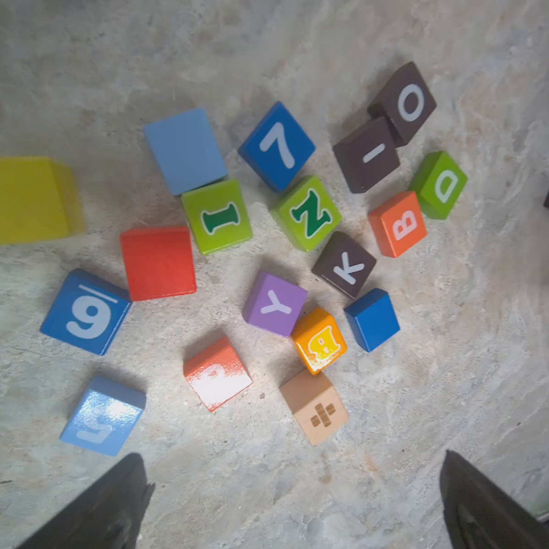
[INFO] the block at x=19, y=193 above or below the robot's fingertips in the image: Above
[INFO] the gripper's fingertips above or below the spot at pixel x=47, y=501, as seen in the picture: Above
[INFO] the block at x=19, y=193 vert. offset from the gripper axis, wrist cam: 66mm up
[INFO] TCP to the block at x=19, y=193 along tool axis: 55mm
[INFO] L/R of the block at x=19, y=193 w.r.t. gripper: Left
